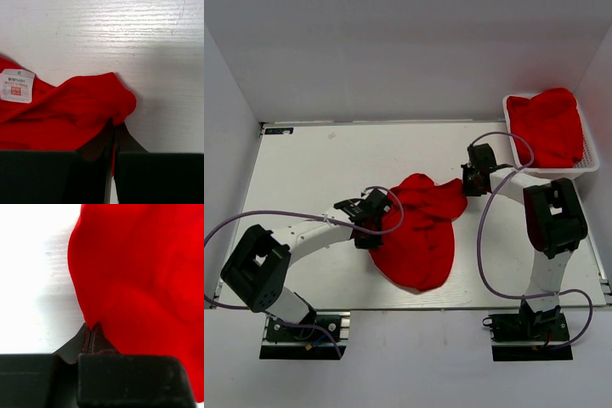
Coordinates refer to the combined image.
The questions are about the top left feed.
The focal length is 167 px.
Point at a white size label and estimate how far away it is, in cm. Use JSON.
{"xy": [16, 86], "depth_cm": 14.0}
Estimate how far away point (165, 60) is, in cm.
12.8
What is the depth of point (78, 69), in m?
0.141
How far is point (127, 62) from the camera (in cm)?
13.2
